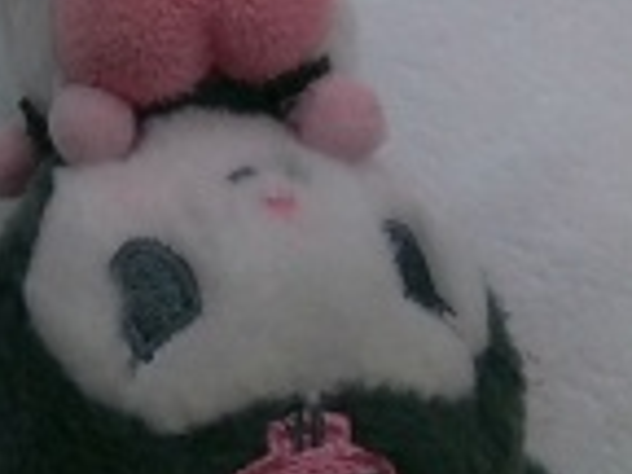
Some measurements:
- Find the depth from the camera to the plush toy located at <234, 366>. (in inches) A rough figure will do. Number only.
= 3
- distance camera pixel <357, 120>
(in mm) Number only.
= 101
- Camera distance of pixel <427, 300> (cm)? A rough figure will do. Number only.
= 10
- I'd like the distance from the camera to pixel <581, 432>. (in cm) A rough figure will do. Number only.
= 15
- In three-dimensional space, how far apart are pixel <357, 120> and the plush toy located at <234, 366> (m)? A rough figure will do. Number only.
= 0.03
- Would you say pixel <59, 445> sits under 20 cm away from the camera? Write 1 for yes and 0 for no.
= 1
